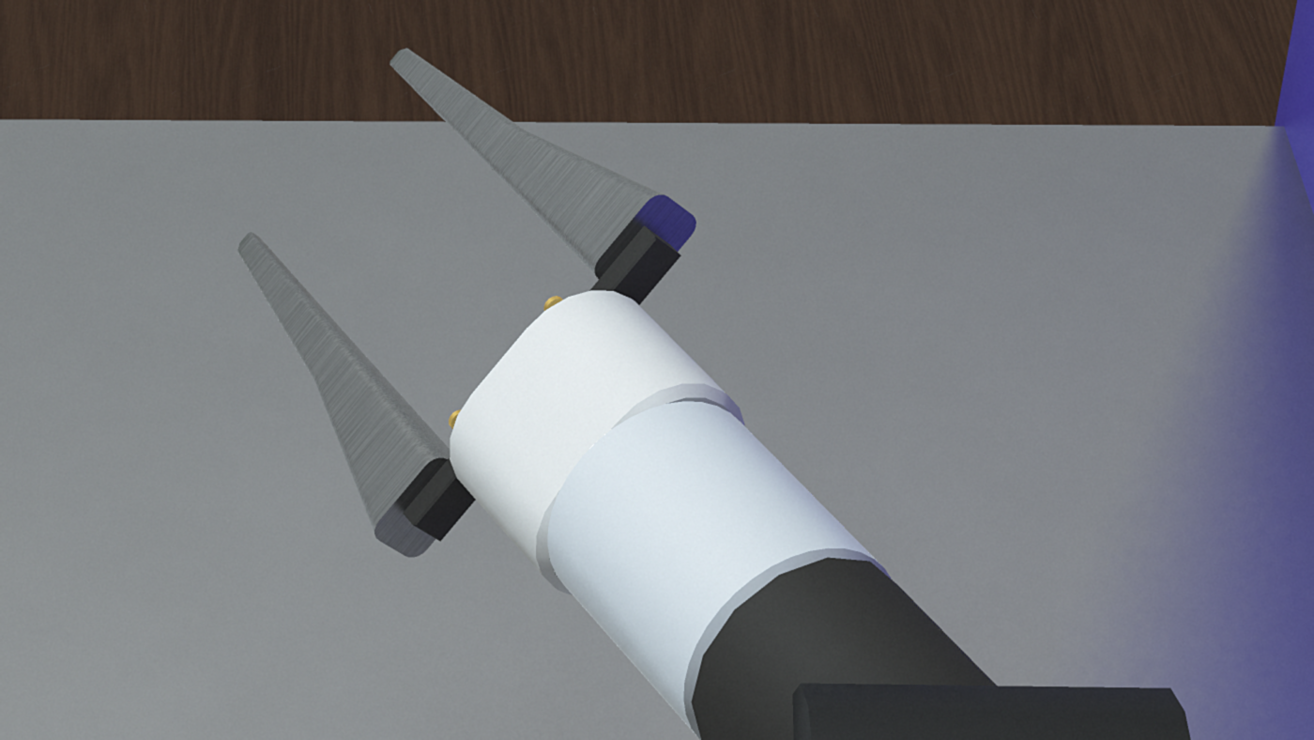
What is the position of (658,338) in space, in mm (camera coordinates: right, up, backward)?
(0, 7, -923)

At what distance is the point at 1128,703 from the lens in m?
0.812

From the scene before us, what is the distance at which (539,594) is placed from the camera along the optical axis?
1283 millimetres

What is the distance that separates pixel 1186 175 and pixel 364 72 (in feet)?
5.282

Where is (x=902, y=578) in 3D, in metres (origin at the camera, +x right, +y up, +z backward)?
(0.077, -0.066, -1.299)

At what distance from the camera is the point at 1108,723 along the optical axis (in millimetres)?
804

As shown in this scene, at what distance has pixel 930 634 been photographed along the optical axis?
0.842 meters

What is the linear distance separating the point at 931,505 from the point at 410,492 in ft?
1.329

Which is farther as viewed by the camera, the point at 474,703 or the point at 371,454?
the point at 474,703

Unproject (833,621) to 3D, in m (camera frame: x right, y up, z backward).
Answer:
(0.036, -0.051, -0.840)

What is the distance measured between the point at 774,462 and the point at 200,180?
1.936 feet

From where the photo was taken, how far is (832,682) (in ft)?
2.719

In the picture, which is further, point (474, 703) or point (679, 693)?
point (474, 703)

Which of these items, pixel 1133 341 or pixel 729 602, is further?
pixel 1133 341

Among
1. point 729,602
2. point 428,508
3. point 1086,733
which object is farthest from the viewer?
point 428,508

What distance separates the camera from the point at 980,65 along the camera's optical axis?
10.132 ft

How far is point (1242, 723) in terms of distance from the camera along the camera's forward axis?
125.5 centimetres

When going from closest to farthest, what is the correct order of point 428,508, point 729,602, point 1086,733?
point 1086,733
point 729,602
point 428,508

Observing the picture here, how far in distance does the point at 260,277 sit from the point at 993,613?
35.2cm

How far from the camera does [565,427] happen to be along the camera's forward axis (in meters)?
0.911

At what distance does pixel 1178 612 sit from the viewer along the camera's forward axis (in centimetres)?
129.4

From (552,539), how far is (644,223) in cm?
8.5

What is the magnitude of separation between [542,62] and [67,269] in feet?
5.485
